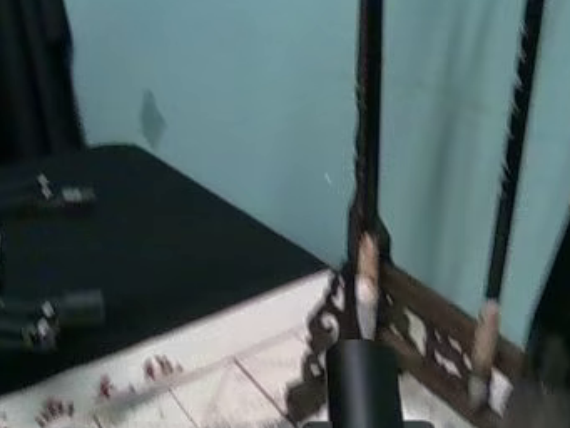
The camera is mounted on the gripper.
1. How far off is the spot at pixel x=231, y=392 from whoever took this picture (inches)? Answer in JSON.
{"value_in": 17.3}
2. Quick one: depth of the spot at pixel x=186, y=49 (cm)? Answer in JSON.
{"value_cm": 70.0}
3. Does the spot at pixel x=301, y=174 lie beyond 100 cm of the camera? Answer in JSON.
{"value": false}
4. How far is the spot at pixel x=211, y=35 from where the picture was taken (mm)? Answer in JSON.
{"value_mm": 652}
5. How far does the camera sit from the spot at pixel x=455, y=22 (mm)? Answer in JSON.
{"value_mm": 409}
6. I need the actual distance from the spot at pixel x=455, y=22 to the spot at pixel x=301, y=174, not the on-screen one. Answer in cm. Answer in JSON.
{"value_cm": 22.5}
